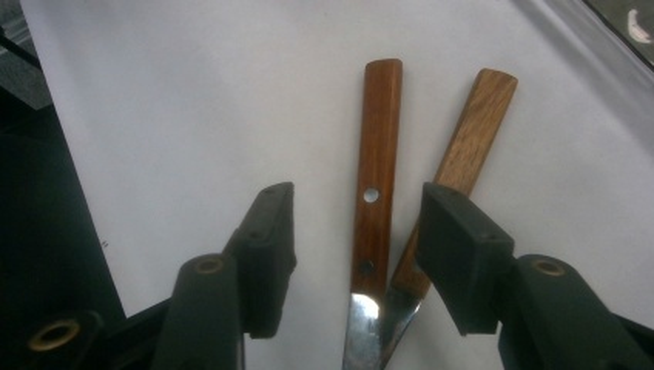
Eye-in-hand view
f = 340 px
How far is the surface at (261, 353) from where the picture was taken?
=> approximately 132 mm
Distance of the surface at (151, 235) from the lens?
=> approximately 149 mm
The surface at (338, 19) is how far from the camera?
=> approximately 165 mm
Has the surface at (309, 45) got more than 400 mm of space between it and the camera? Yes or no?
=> no
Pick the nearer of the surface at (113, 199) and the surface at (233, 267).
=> the surface at (233, 267)
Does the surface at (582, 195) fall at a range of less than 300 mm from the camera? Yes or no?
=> yes
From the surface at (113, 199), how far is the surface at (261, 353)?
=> approximately 97 mm
